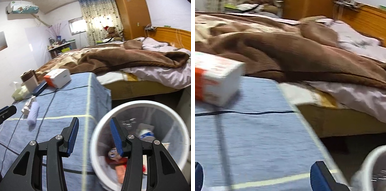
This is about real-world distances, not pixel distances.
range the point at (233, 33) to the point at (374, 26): 135cm
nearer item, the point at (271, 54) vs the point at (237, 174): the point at (237, 174)
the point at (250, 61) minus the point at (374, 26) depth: -90cm
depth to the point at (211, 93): 35cm
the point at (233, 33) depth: 77cm
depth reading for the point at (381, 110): 76cm
